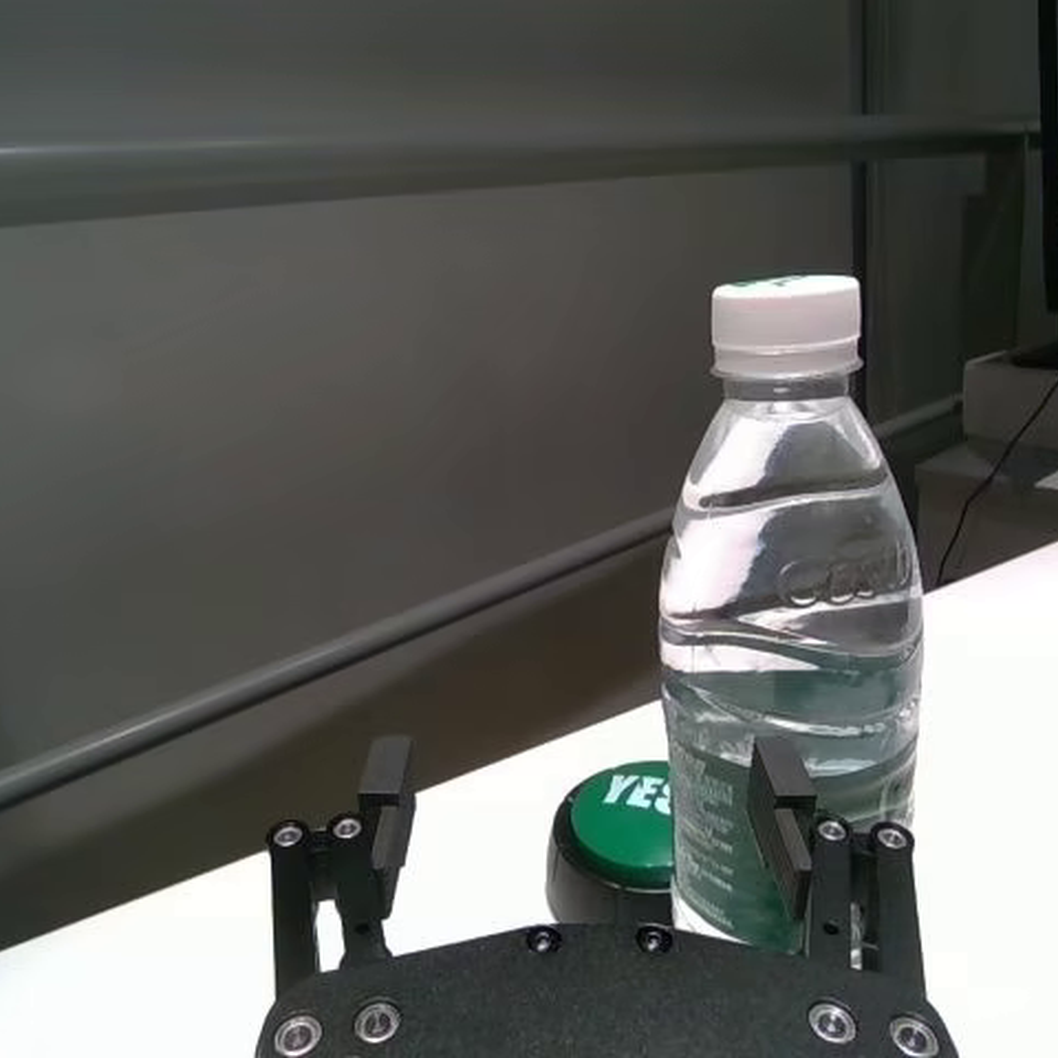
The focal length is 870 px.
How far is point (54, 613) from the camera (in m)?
0.69
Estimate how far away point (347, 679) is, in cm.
87.8
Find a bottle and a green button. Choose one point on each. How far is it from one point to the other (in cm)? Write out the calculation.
Bottle: pixel (792, 583), depth ≈ 17.7 cm
Green button: pixel (620, 816), depth ≈ 30.9 cm
Gap in the image plane ≈ 9.5 cm
Depth gap = 30.9 - 17.7 = 13.2 cm
Straight-line distance = sqrt(gap in the image plane^2 + depth gap^2) = sqrt(9.5^2 + 13.2^2) = 16.3 cm
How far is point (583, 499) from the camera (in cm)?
100.8
